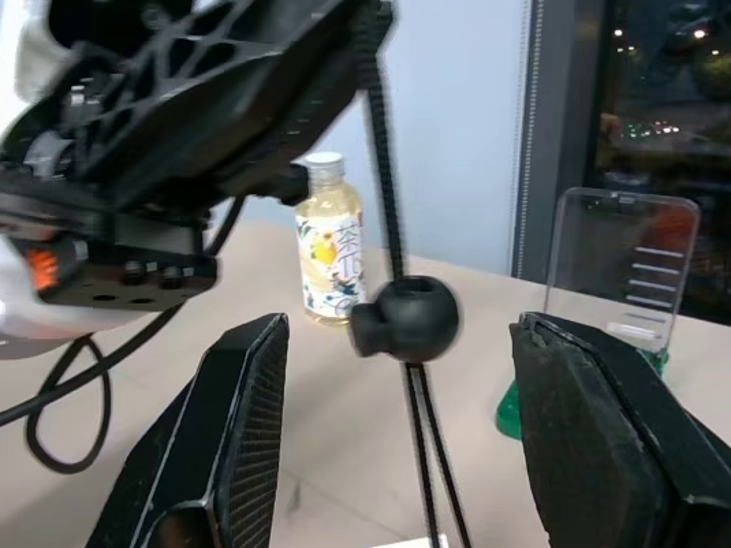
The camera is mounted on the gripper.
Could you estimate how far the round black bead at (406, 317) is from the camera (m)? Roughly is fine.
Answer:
0.10m
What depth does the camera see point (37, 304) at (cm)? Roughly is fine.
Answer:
15cm
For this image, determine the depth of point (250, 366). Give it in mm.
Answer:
75mm
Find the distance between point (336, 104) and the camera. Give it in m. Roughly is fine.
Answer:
0.10m
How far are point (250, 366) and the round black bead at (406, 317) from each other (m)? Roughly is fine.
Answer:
0.04m
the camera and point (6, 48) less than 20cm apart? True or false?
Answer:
true
